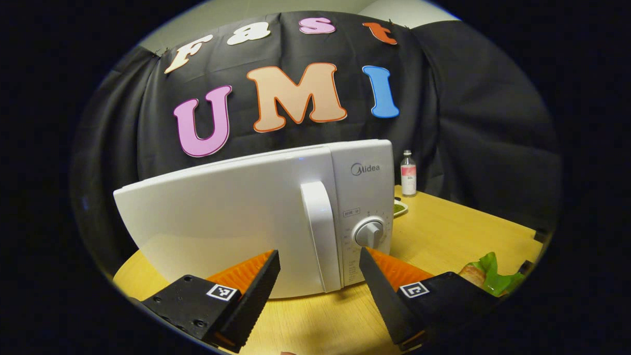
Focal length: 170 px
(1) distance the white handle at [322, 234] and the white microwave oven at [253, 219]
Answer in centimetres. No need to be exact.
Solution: 7 centimetres
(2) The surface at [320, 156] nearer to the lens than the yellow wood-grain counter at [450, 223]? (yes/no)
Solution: Yes
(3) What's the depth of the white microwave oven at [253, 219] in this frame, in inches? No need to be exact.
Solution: 6 inches
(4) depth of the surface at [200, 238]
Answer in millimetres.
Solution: 148 millimetres
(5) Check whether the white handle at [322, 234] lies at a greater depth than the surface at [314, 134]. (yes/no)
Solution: No
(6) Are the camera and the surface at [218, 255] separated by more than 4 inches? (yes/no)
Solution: Yes
